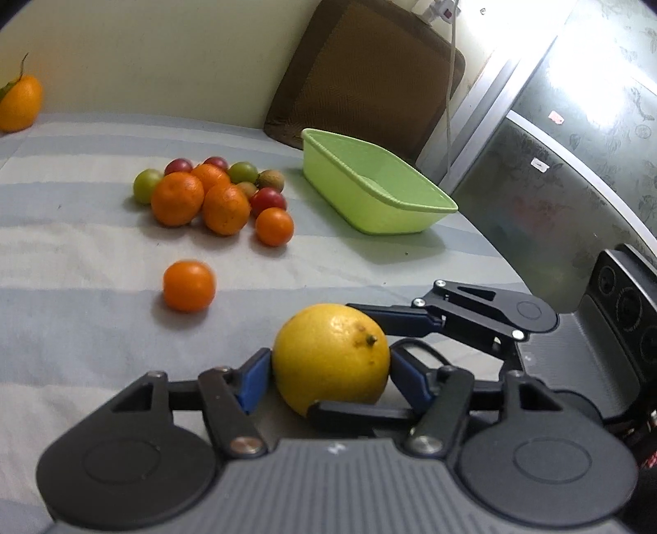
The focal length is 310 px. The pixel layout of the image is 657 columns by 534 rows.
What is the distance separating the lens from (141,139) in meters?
0.276

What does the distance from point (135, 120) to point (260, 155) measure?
0.647 feet

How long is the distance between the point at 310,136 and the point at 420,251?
183mm

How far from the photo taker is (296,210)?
29.2 cm

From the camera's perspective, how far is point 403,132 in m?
0.596

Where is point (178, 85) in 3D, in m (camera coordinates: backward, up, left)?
(-0.344, 0.295, 0.235)

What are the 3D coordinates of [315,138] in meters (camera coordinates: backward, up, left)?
(-0.357, 0.181, 0.025)

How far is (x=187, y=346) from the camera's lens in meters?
0.149

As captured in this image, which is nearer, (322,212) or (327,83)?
(322,212)

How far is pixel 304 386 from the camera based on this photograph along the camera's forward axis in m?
0.123

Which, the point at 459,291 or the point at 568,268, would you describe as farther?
the point at 568,268

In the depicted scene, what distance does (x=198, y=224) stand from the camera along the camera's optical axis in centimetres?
21.8

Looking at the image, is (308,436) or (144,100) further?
(144,100)

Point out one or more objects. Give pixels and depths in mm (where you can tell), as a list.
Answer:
- glass door (575, 144)
- lone small orange (188, 286): 152 mm
- empty green basket (378, 186)
- brown cushion (365, 70): 441 mm
- large yellow citrus fruit (330, 358): 122 mm

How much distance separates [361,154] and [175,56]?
1.061ft

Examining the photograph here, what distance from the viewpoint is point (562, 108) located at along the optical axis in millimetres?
425

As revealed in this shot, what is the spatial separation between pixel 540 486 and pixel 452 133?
0.760m

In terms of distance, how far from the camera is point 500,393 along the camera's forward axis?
0.275ft
